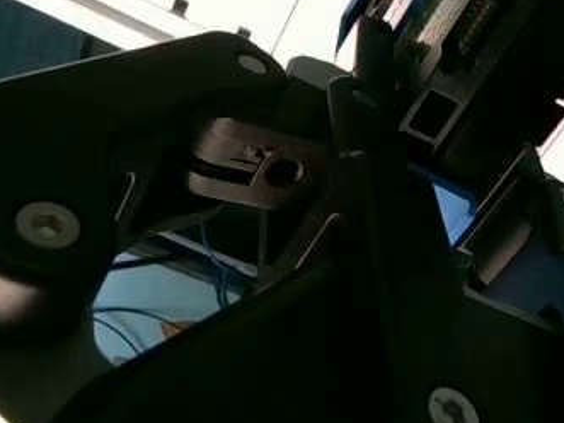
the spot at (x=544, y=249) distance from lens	10.9cm
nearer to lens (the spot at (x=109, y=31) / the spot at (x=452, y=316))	the spot at (x=452, y=316)
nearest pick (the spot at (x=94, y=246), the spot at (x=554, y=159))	the spot at (x=94, y=246)
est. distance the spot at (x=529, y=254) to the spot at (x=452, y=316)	4.1cm
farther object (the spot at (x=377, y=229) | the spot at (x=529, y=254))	the spot at (x=529, y=254)
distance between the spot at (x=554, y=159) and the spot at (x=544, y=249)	33.6cm
